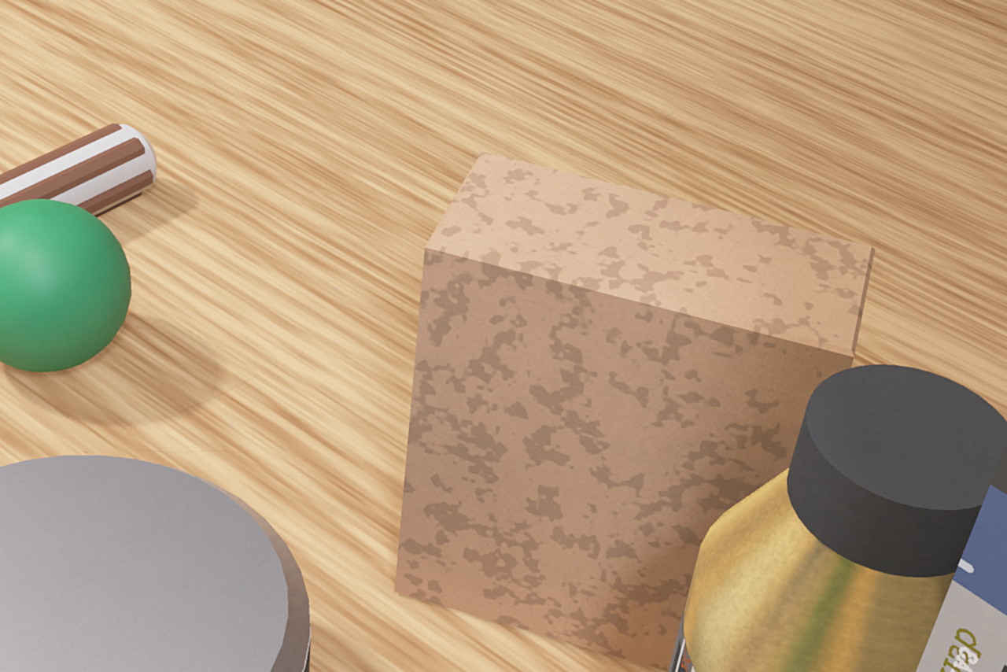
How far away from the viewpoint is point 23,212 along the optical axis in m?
0.363

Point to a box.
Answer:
(604,396)

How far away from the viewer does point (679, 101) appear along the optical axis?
512mm

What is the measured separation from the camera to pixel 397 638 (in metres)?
0.330

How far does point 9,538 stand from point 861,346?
225 millimetres

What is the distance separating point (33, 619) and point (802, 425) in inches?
5.42

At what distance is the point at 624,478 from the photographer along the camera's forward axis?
0.990 ft

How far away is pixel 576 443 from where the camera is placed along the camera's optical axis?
0.300 m

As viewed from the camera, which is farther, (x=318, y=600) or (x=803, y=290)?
(x=318, y=600)

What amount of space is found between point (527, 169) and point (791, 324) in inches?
2.39

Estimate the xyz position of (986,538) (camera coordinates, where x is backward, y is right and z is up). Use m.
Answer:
(-0.168, 0.050, -0.021)

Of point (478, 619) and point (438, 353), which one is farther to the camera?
point (478, 619)

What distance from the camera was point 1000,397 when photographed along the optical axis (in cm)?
41.1

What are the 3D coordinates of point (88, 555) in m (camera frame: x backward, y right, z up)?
(-0.292, -0.074, -0.039)

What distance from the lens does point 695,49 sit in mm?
540

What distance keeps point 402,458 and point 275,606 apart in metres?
0.088

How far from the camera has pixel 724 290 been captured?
0.281 meters

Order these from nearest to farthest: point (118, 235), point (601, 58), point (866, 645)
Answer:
point (866, 645) → point (118, 235) → point (601, 58)
